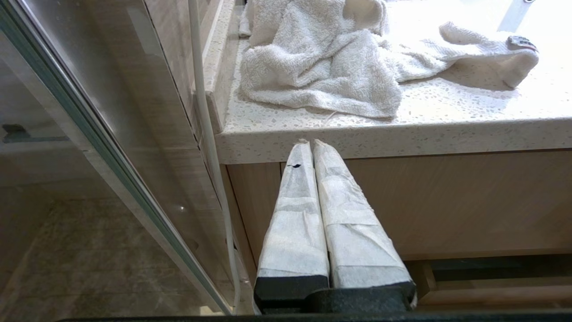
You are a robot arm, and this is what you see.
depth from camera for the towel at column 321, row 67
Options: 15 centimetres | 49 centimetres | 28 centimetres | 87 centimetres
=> 28 centimetres
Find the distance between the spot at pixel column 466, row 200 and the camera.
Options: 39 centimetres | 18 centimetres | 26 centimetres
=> 39 centimetres
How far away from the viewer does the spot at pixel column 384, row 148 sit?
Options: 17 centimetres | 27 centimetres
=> 27 centimetres
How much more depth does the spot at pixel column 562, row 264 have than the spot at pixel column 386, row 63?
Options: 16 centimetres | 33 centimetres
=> 33 centimetres
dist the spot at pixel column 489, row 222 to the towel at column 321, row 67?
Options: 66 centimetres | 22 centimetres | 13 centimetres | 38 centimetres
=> 38 centimetres
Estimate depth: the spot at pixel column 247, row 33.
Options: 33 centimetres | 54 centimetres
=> 33 centimetres
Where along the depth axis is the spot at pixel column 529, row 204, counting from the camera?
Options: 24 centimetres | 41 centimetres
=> 41 centimetres
